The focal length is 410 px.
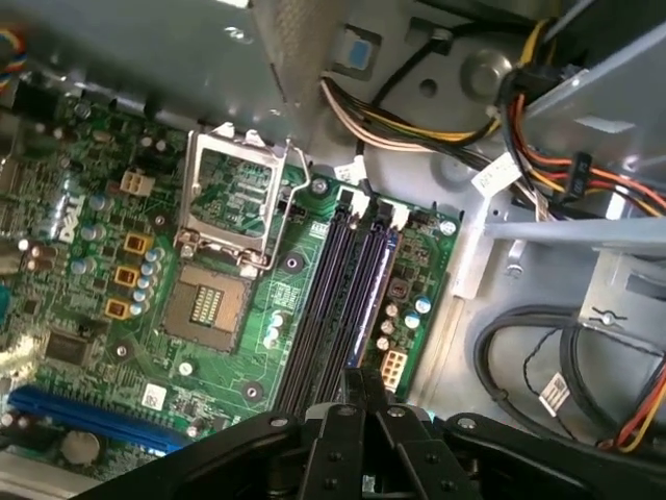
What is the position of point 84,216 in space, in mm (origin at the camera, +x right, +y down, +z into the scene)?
(-135, -21, 221)

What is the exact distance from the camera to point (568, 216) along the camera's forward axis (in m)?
0.204

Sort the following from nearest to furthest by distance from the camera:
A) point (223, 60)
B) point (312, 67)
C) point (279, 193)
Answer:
point (223, 60) → point (312, 67) → point (279, 193)

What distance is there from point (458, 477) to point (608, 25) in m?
0.146

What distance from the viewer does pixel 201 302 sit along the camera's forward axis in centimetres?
22.3

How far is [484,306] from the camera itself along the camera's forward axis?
0.239m

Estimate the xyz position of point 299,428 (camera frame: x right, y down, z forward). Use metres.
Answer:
(-0.009, 0.044, 0.105)

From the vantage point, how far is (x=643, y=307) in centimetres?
18.1

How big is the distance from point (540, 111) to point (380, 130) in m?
0.078

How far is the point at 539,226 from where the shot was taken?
6.37 inches

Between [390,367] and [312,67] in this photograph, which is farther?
[390,367]

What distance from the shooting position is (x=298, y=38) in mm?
124

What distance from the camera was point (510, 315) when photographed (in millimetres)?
233

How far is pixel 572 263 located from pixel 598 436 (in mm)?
101

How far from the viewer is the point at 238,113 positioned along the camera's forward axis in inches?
6.68

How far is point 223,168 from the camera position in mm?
219

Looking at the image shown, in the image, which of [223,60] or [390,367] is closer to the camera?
[223,60]

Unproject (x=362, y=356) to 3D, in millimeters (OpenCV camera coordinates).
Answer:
(14, 51, 207)

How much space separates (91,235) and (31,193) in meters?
0.044

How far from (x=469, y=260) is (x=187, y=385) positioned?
0.562 ft

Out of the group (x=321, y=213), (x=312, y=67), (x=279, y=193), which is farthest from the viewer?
(x=321, y=213)

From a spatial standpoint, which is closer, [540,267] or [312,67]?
[312,67]

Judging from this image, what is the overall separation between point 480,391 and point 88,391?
0.736 feet
